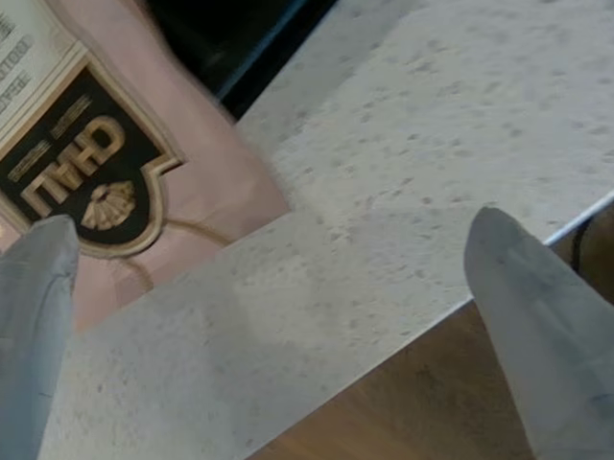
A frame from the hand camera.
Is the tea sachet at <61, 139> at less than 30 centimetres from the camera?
Yep.
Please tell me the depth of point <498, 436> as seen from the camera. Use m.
Approx. 1.356 metres.
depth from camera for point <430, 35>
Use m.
Approx. 0.195 metres.
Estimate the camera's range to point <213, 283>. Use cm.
Approx. 24.2 centimetres.
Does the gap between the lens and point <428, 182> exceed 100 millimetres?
Yep.
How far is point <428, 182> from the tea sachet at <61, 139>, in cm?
Approx. 12.4 centimetres.
